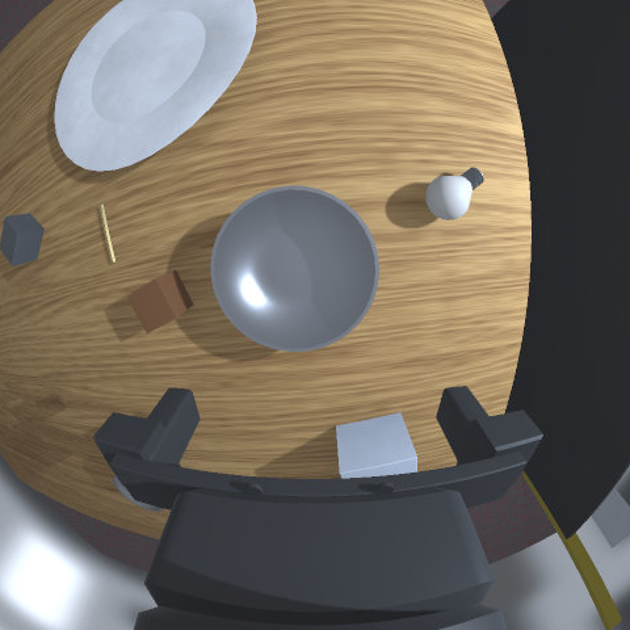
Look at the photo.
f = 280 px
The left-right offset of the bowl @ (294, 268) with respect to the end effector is 2.0 cm to the left.
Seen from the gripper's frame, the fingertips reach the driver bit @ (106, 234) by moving 21.7 cm to the left, 7.4 cm up and 14.9 cm forward.
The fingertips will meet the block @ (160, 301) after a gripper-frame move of 13.3 cm to the left, 1.1 cm up and 11.3 cm forward.
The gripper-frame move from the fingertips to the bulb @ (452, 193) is 10.3 cm to the right, 9.7 cm up and 11.5 cm forward.
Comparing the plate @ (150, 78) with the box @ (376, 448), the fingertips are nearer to the box.
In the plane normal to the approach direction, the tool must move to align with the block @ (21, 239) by 34.8 cm to the left and 9.3 cm up.
